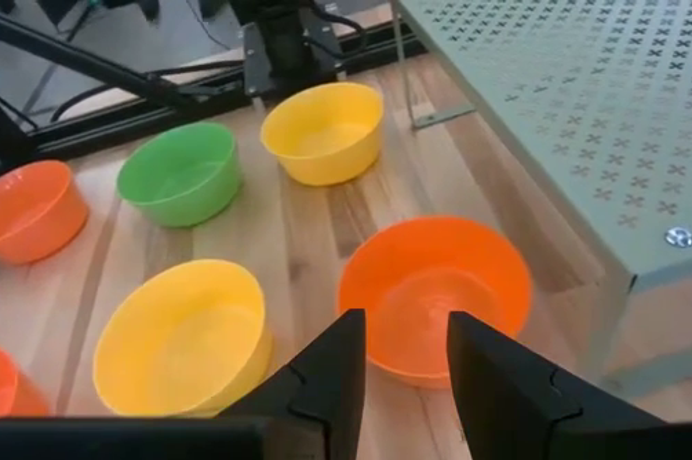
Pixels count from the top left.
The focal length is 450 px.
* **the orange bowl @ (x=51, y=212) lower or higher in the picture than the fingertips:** Higher
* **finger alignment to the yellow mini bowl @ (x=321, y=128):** Left: 5.9 centimeters and up: 1.1 centimeters
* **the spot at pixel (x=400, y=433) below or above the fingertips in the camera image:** Below
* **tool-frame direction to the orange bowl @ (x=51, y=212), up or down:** Down
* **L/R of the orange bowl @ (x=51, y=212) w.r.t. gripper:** Left
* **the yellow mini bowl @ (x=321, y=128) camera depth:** 47.6 centimeters
